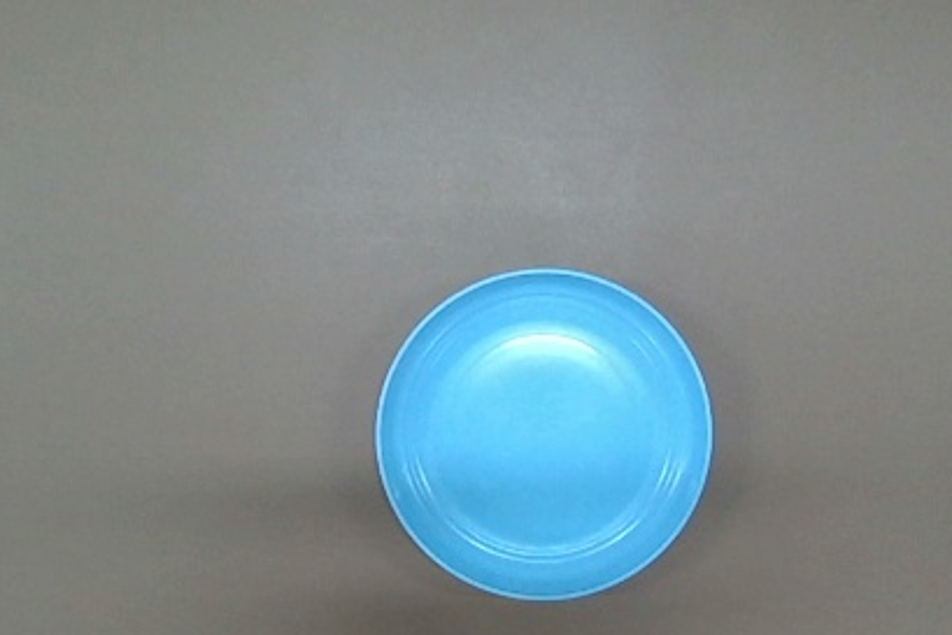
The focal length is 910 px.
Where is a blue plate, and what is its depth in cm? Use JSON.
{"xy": [545, 436], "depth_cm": 55.2}
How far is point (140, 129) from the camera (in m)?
0.526
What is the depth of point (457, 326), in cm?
53.4
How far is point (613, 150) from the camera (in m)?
0.531
